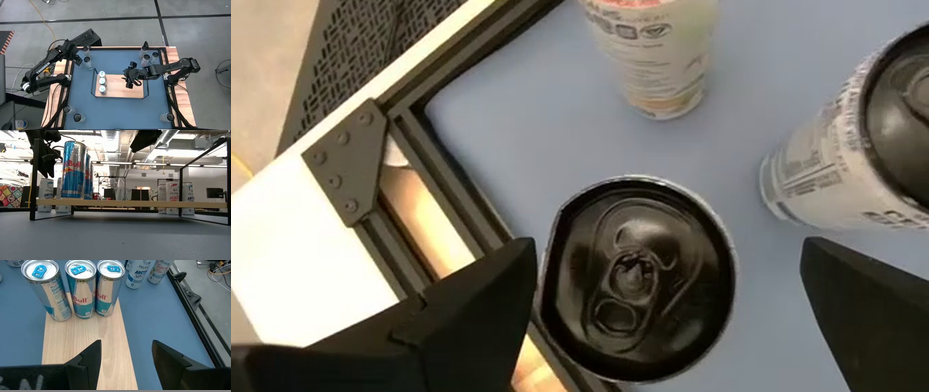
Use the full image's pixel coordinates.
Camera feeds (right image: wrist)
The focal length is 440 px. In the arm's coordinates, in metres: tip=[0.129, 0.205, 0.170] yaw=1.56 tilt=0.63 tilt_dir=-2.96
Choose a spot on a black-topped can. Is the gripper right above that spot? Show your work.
Black-topped can: pixel (637, 279)
Spot straight below the gripper: (669, 256)
Offset right in the image ≈ -0.008 m
Offset up in the image ≈ -0.005 m
Image right, in the arm's axes = (cos(yaw), sin(yaw)) = (cos(1.56), sin(1.56)) = (0.011, 1.000)
Image up, in the arm's axes = (-sin(yaw), cos(yaw)) = (-1.000, 0.011)
Move = offset right × image right + offset up × image up = -0.008 × (0.011, 1.000) + (-0.005) × (-1.000, 0.011) = (0.005, -0.008) m
New position = tip + move = (0.129, 0.205) + (0.005, -0.008) = (0.134, 0.197) m
Distance to move = √(0.005² + (-0.008)²) = 0.009 m
Lined up (within 0.02 m)? 0.009 < 0.02, so yes
